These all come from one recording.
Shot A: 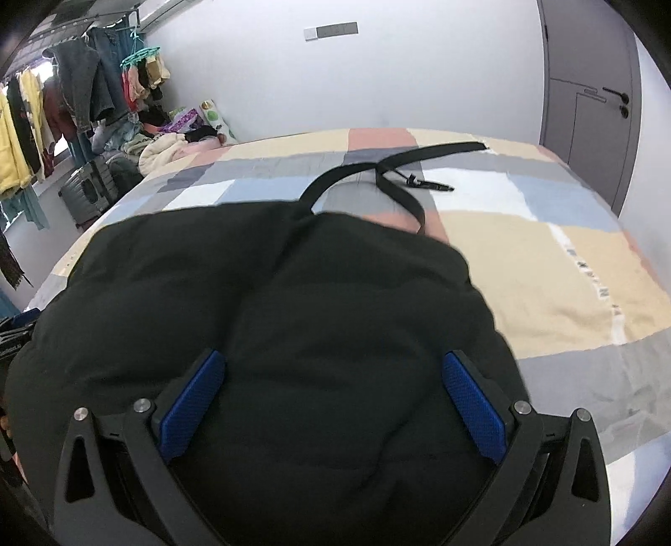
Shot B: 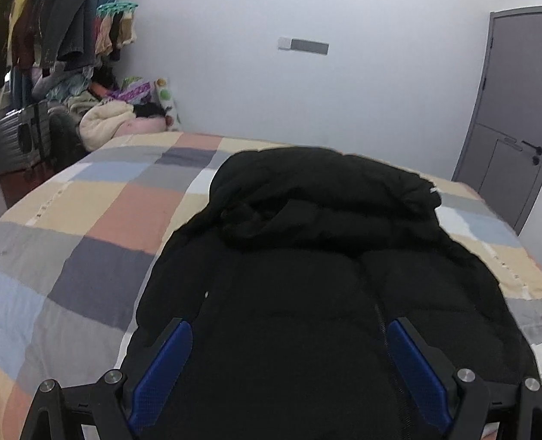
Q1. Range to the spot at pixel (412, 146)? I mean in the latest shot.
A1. 175.6 cm

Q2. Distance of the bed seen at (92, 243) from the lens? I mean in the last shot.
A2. 42.4 cm

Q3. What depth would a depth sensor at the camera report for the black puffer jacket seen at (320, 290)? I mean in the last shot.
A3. 31.5 cm

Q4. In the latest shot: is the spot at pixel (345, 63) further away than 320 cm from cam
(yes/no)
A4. no

